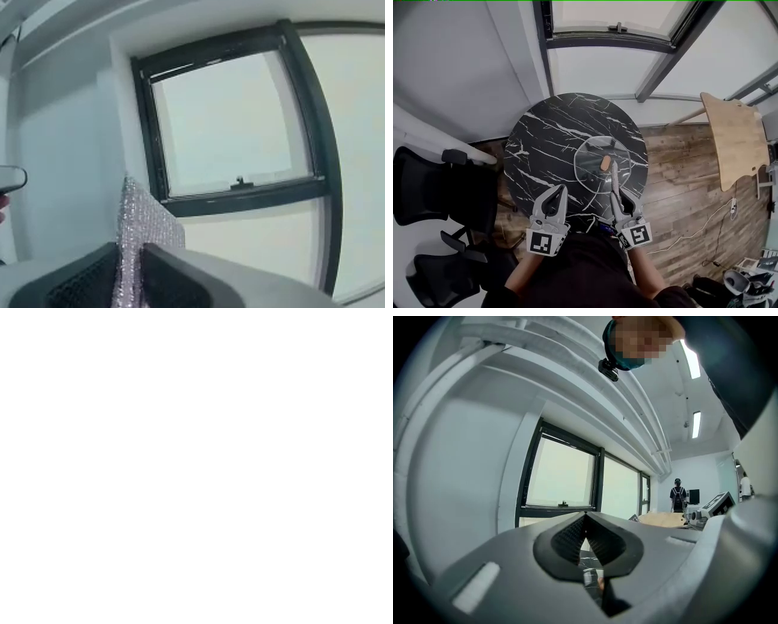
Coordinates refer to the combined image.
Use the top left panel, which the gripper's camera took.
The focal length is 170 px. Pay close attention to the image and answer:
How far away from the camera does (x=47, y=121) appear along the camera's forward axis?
2.287 feet

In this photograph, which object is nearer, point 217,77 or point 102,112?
point 102,112

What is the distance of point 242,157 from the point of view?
0.970 meters

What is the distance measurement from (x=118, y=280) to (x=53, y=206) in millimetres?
877

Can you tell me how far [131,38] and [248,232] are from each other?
47.11 inches

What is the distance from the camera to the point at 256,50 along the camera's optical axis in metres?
0.929

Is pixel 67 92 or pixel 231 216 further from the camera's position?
pixel 231 216

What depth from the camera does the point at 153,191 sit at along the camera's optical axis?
881mm

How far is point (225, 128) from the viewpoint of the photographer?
979 millimetres

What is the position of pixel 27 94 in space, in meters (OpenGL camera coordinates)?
(-0.976, 0.387, -0.723)

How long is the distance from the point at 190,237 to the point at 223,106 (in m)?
0.745

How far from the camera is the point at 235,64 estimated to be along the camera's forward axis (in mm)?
980

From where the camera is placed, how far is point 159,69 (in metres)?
0.954

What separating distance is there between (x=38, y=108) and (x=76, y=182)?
0.512 metres

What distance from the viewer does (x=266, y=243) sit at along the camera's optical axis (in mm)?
924

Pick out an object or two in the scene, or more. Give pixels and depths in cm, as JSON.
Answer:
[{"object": "cloth", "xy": [137, 279], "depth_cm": 9.5}]

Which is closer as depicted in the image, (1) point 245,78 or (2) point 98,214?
(2) point 98,214

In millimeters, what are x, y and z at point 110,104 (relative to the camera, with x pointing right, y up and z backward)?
(-333, 214, -656)
